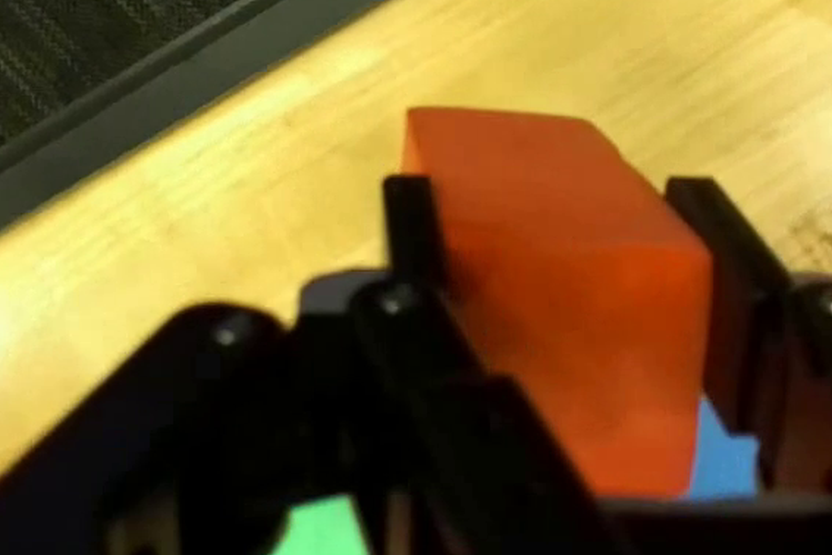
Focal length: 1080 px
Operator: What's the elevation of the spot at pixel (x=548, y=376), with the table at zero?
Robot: Roughly 5.7 in
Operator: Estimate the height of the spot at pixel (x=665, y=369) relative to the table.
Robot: Roughly 5.6 in
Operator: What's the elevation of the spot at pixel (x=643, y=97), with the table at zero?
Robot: Roughly 0.0 in
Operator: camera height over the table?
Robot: Roughly 11.0 in
